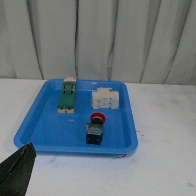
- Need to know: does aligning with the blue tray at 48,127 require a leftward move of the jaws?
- Yes.
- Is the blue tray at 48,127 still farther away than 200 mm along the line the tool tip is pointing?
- Yes.
